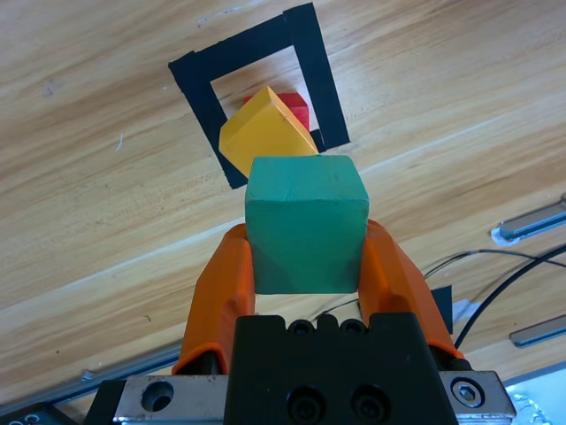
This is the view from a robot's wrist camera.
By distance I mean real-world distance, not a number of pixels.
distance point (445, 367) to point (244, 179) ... 9 in
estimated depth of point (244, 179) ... 11 in
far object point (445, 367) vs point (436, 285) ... point (436, 285)
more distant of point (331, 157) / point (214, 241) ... point (214, 241)
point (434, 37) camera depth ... 10 in
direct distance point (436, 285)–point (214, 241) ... 10 in
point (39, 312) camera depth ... 13 in
